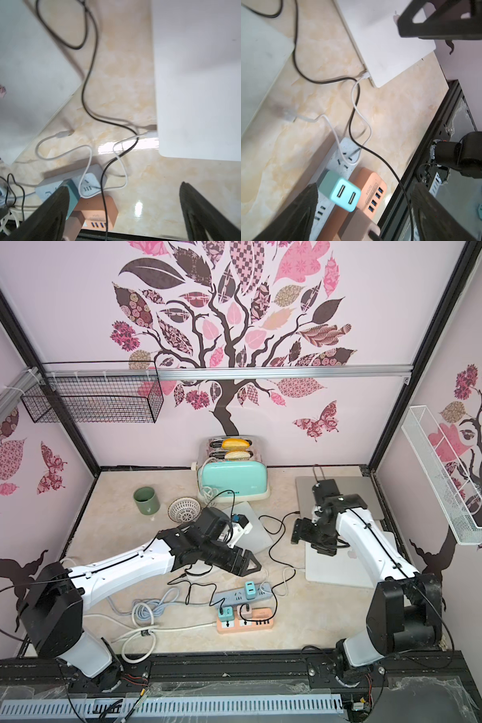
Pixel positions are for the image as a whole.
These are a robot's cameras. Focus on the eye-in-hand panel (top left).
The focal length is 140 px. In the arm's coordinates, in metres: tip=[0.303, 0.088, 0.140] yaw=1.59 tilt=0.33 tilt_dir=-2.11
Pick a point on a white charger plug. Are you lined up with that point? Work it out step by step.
White charger plug: at (151, 133)
Spot straight below the gripper: (148, 127)
Gap right in the image ≈ 0.005 m
Gap up in the image ≈ -0.010 m
Image right, in the arm's axes = (cos(yaw), sin(yaw)) = (cos(1.59), sin(1.59)) = (-0.019, 1.000)
Image up, in the arm's axes = (-sin(yaw), cos(yaw)) = (-1.000, -0.019)
Move = gap right × image right + gap up × image up = 0.005 × (-0.019, 1.000) + (-0.010) × (-1.000, -0.019) = (0.010, 0.005) m
New position = tip + move = (0.303, 0.088) + (0.010, 0.005) = (0.313, 0.093) m
Distance to move = √(0.010² + 0.005²) = 0.011 m
Lined up (within 0.02 m)? 0.011 < 0.02, so yes
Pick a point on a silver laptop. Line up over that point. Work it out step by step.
Silver laptop: at (8, 73)
Spot straight below the gripper: (148, 127)
Gap right in the image ≈ -0.252 m
Gap up in the image ≈ 0.077 m
Image right, in the arm's axes = (cos(yaw), sin(yaw)) = (cos(1.59), sin(1.59)) = (-0.019, 1.000)
Image up, in the arm's axes = (-sin(yaw), cos(yaw)) = (-1.000, -0.019)
Move = gap right × image right + gap up × image up = -0.252 × (-0.019, 1.000) + 0.077 × (-1.000, -0.019) = (-0.072, -0.253) m
New position = tip + move = (0.303, 0.088) + (-0.072, -0.253) = (0.231, -0.165) m
Distance to move = √((-0.072)² + (-0.253)²) = 0.263 m
Lined up to begin with (within 0.02 m)? 0.263 ≥ 0.02, so no
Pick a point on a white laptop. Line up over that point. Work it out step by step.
White laptop: at (227, 83)
Spot straight below the gripper: (148, 127)
Gap right in the image ≈ 0.093 m
Gap up in the image ≈ 0.064 m
Image right, in the arm's axes = (cos(yaw), sin(yaw)) = (cos(1.59), sin(1.59)) = (-0.019, 1.000)
Image up, in the arm's axes = (-sin(yaw), cos(yaw)) = (-1.000, -0.019)
Move = gap right × image right + gap up × image up = 0.093 × (-0.019, 1.000) + 0.064 × (-1.000, -0.019) = (-0.066, 0.092) m
New position = tip + move = (0.303, 0.088) + (-0.066, 0.092) = (0.237, 0.180) m
Distance to move = √((-0.066)² + 0.092²) = 0.113 m
Lined up to begin with (within 0.02 m)? 0.113 ≥ 0.02, so no
